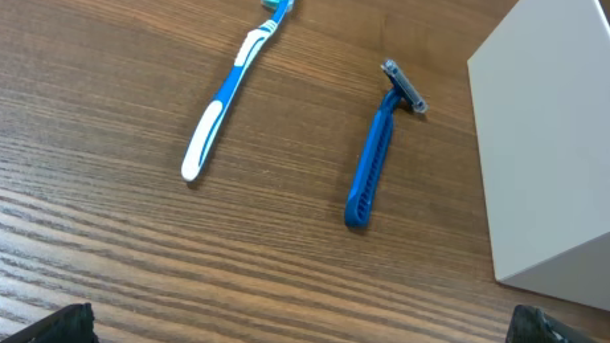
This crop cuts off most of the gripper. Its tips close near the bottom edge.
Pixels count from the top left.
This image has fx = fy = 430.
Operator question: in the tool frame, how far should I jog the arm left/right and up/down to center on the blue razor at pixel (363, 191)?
Right: 0.033 m / down: 0.038 m.
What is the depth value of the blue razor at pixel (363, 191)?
0.231 m.
